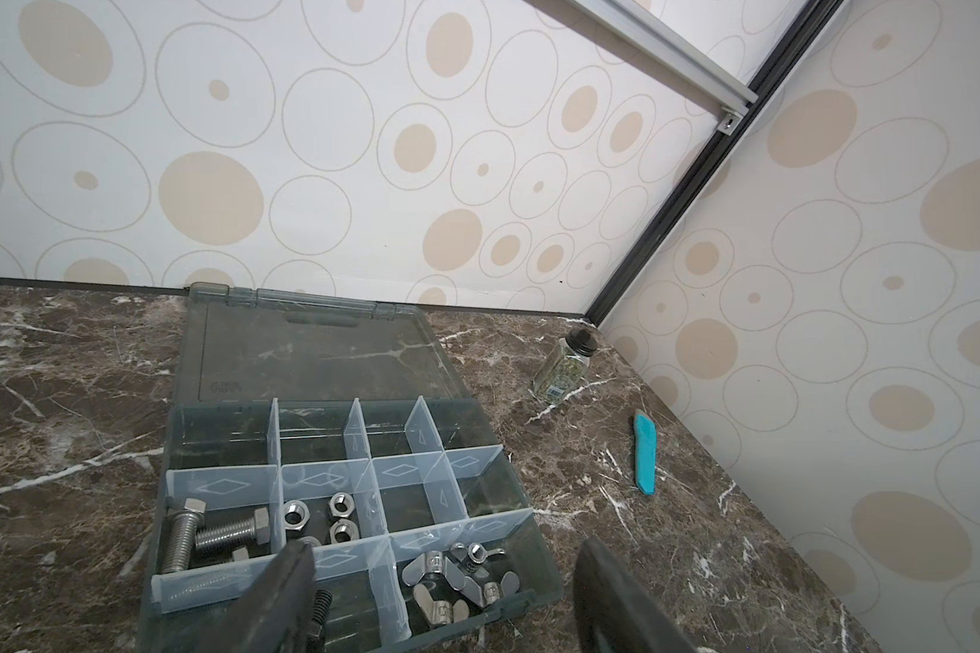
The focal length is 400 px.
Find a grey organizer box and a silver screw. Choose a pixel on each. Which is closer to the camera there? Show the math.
Grey organizer box: pixel (329, 416), depth: about 38.8 cm
Silver screw: pixel (188, 519), depth: about 28.3 cm
Depths: 28.3 < 38.8
Closer: silver screw
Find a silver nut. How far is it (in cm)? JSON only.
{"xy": [294, 511], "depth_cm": 33.5}
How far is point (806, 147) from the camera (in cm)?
61.5
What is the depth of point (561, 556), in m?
0.41
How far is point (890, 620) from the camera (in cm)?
54.1
